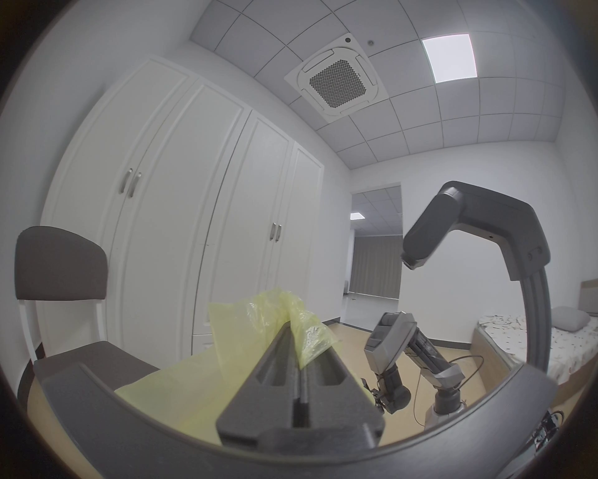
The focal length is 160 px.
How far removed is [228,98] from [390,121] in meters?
2.117

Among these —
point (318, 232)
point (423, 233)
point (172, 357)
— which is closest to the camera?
point (423, 233)

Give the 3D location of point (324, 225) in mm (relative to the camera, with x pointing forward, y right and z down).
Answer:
(2341, 368, -212)

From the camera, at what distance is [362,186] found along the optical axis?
2854mm

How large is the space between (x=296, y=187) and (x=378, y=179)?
2186mm

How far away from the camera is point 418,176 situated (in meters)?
2.095

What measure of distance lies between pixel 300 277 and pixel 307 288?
115mm

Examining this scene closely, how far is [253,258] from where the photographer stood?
88.9 cm

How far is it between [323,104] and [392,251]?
5010mm

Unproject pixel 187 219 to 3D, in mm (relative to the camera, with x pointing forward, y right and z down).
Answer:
(637, -500, -93)

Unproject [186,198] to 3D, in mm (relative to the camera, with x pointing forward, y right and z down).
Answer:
(630, -508, -188)

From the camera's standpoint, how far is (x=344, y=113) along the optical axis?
180.2cm

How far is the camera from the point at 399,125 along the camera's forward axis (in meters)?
1.755

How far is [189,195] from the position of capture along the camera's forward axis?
63.8 cm

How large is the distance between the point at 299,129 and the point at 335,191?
1.135 meters

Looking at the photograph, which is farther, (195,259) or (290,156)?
(290,156)

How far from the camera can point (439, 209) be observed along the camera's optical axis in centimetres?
14.1

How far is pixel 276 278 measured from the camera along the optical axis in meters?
1.003

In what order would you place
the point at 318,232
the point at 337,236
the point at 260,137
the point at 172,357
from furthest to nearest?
the point at 337,236 → the point at 318,232 → the point at 260,137 → the point at 172,357

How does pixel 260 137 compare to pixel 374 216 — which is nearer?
pixel 260 137

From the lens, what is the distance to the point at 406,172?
2251 mm

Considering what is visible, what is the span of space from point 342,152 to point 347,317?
314.6cm

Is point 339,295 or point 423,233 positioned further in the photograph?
point 339,295
